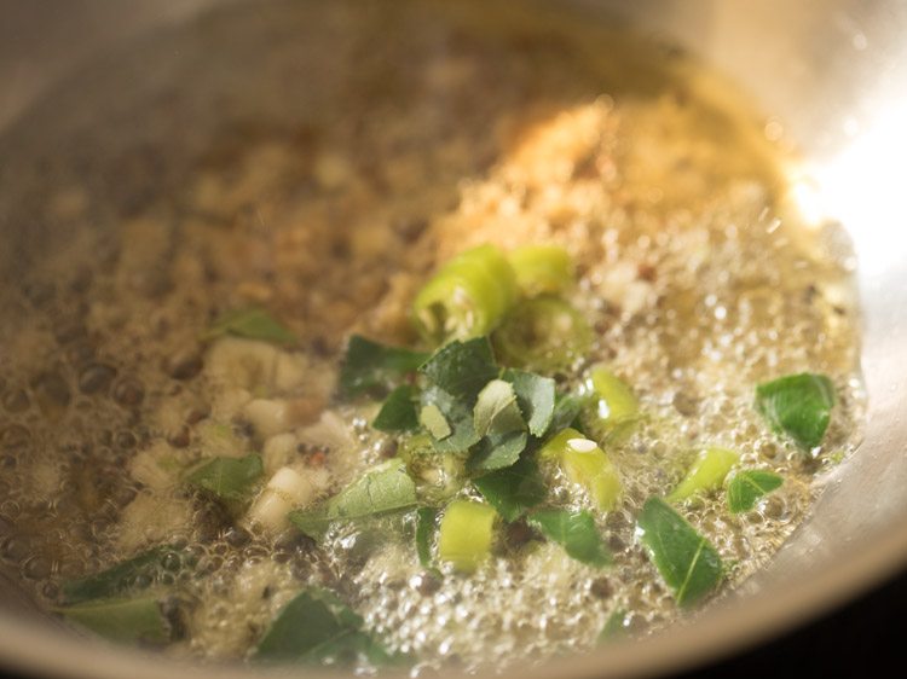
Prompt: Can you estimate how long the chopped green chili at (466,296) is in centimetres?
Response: Approximately 1.2cm.

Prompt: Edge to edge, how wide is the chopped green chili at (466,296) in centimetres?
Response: Approximately 0.9cm.

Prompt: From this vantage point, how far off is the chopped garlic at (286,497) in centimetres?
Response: Approximately 14.2cm.

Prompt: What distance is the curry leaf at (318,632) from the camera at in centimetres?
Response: Approximately 13.2cm.

